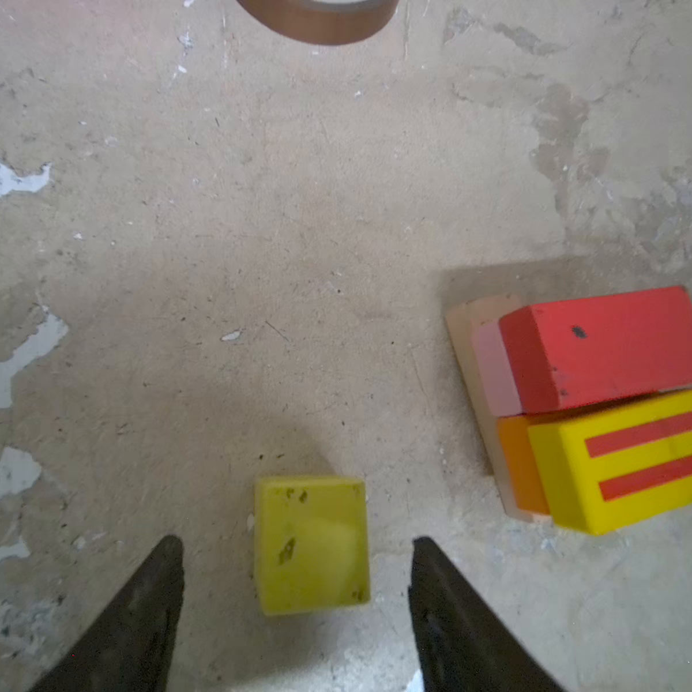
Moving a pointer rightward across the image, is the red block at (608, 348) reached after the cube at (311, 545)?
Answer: Yes.
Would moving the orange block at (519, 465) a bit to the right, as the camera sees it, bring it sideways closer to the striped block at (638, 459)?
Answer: Yes.
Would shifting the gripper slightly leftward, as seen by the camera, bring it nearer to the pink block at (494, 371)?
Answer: No.
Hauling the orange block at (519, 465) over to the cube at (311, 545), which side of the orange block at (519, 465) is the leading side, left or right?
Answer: Left.
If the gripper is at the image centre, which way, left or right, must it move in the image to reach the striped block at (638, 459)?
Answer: Right.
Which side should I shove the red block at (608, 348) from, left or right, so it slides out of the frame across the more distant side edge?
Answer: Right.
